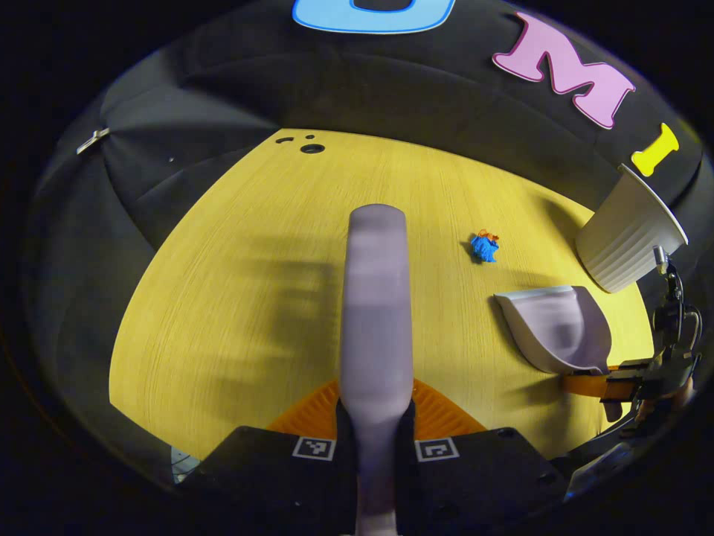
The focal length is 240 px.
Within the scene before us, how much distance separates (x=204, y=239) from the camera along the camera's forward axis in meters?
0.276

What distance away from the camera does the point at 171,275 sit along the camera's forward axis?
23.8cm

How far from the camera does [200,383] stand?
0.171 meters

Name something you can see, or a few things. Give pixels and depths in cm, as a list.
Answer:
- yellow tabletop (231,298): 23.1 cm

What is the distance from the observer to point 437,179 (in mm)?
403

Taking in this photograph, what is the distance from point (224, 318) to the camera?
217 mm

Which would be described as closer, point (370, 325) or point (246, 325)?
point (370, 325)

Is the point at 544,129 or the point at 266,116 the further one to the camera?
the point at 266,116

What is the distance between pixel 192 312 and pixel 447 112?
0.580m

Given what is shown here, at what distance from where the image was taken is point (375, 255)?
128 millimetres

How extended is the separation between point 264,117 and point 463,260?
1.865ft

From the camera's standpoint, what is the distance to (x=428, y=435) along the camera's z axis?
71mm

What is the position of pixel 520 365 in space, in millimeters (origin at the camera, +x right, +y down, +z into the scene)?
(186, 127, 203)

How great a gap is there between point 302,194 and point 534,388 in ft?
1.424

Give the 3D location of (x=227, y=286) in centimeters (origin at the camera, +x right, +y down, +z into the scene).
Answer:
(-14.7, 2.2, 23.9)

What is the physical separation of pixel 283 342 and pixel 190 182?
0.477m

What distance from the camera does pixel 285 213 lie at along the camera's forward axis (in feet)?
1.026

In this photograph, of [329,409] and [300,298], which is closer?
[329,409]
